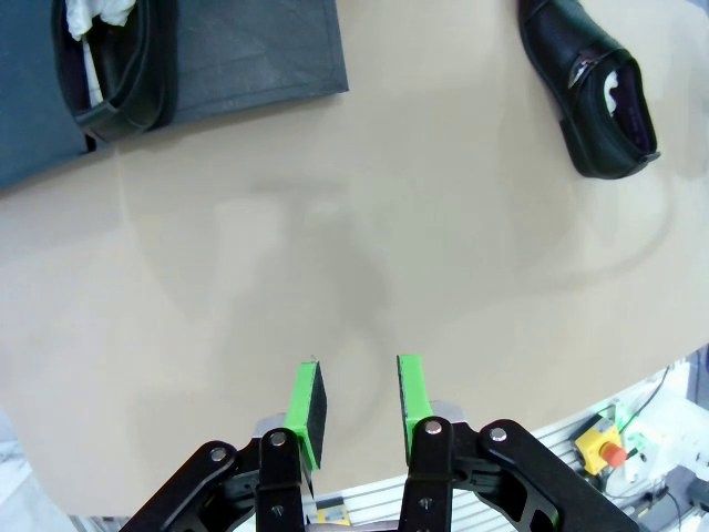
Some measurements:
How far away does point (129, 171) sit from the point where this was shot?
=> 33.4 cm
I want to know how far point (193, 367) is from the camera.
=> 36.7 cm
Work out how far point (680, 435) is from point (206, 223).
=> 80.1 cm
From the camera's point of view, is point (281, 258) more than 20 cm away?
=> yes
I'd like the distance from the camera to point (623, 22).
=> 39.3 cm
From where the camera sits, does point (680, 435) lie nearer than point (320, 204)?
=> no
